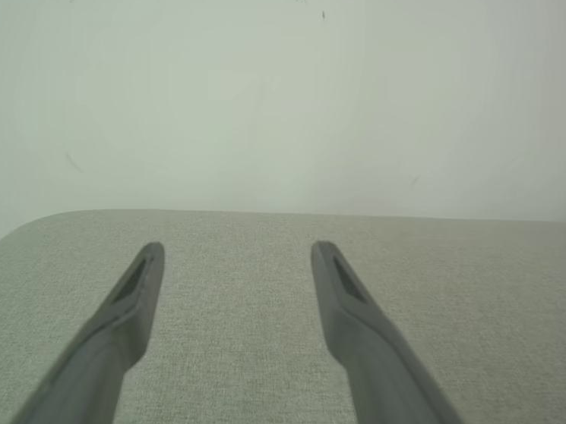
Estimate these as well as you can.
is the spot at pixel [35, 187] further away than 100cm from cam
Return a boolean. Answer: False
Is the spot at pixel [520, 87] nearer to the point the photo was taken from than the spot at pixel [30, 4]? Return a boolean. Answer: False
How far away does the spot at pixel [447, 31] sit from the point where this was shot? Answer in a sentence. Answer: The spot at pixel [447, 31] sits 58.8cm from the camera.
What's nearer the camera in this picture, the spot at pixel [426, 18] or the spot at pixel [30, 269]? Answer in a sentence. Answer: In the depth comparison of the spot at pixel [426, 18] and the spot at pixel [30, 269], the closer one is the spot at pixel [30, 269].
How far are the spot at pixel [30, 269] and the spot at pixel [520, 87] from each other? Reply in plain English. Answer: Straight-line distance, the spot at pixel [30, 269] to the spot at pixel [520, 87]: 73.0cm.
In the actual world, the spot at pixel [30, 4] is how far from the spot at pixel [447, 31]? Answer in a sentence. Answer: The distance separating the spot at pixel [30, 4] and the spot at pixel [447, 31] is roughly 61.7cm.
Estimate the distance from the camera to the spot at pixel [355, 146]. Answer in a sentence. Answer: The photo places the spot at pixel [355, 146] at a depth of 64.0cm.
